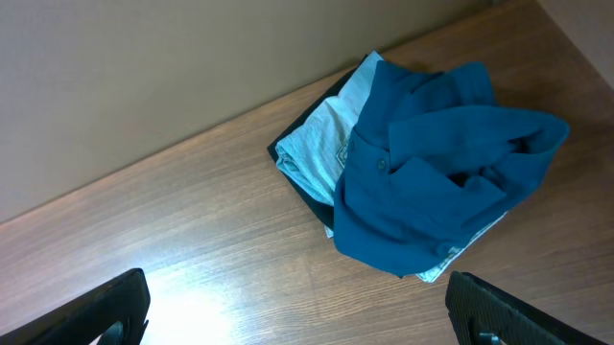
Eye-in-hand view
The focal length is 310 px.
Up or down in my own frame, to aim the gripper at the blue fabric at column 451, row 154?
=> down
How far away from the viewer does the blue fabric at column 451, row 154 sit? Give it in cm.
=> 32.3 cm
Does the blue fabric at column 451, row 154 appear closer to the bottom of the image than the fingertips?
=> no
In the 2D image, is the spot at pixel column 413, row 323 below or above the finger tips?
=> below
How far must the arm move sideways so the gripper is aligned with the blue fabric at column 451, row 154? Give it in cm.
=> right 15.2 cm
